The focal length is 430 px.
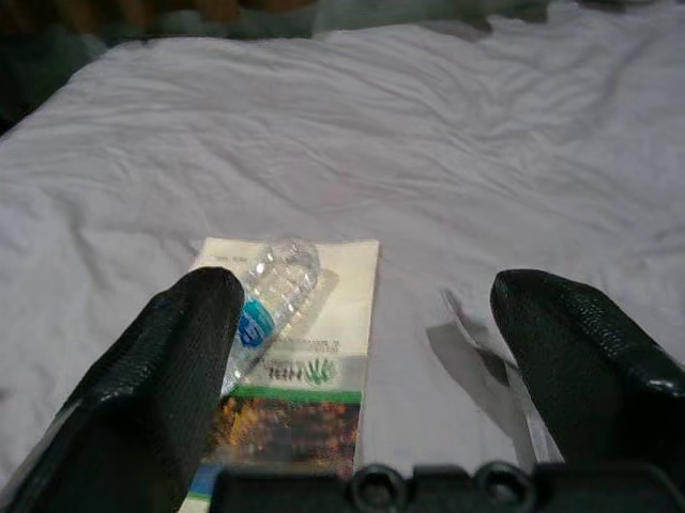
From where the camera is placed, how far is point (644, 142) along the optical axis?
1.796 feet

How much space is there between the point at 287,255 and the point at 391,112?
36.1cm

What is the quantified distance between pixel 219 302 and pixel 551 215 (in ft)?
1.519

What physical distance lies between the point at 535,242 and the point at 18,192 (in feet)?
2.233

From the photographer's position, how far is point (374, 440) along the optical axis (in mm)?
312

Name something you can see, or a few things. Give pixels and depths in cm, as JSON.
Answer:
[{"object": "bottle", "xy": [270, 284], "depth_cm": 41.5}, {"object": "book", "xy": [301, 370], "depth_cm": 35.9}]

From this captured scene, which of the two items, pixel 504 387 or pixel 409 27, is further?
pixel 409 27

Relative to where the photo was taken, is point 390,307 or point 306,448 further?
point 390,307

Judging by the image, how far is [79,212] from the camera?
56.0 centimetres

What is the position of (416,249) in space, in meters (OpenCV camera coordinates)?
(0.077, -0.005, 0.452)

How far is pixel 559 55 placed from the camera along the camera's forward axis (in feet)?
2.573

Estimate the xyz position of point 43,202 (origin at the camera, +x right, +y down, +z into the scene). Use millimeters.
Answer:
(-404, -70, 586)

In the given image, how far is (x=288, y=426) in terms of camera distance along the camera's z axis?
325 mm

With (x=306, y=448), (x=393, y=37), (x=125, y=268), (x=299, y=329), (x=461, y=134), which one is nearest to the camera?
(x=306, y=448)

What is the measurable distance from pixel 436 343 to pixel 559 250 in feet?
0.554

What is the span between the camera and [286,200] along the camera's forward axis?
0.545m

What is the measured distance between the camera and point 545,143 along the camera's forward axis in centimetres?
58.1

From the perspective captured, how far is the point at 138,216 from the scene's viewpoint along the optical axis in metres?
0.542
